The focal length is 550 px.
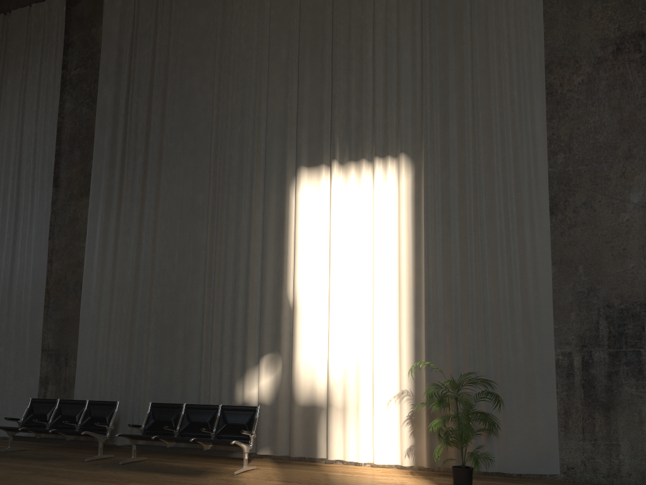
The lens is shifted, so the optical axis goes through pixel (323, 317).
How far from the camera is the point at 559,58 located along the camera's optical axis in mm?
7480

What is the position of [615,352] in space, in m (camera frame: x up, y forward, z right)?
(-0.43, 6.83, 3.60)

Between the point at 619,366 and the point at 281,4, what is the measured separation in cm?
749

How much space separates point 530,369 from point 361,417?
232 centimetres

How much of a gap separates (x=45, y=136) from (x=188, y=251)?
167 inches

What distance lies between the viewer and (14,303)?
10418 mm

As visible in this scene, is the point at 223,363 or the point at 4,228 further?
the point at 4,228

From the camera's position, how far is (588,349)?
6946 mm

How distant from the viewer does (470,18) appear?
7836 mm

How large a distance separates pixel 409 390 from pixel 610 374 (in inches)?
98.0

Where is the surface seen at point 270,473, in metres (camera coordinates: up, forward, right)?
(-1.98, 7.04, -0.66)

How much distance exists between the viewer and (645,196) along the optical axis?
22.7 ft

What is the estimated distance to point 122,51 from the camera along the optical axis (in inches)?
403

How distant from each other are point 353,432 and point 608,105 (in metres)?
5.48

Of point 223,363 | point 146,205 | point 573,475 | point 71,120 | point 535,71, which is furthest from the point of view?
point 71,120

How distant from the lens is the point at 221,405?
7.74 meters

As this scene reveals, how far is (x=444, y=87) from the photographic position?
7852mm

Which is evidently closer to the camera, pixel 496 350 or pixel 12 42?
pixel 496 350

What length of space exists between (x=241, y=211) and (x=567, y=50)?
16.9 feet

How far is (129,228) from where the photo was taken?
31.7ft

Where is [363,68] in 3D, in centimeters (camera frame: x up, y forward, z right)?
(373, 832, 60)

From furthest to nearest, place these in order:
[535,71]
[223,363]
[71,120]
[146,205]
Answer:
[71,120] > [146,205] > [223,363] > [535,71]
